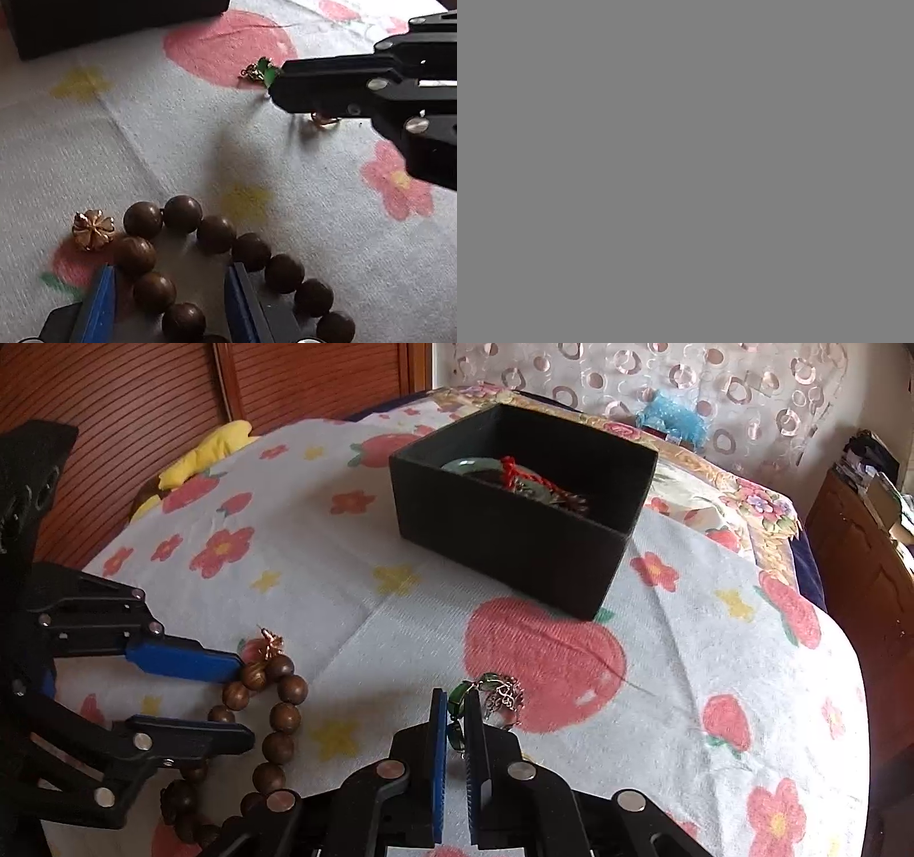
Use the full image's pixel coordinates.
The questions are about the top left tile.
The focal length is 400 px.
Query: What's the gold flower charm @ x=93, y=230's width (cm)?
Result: 1.5
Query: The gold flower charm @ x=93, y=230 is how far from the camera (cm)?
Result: 13.4
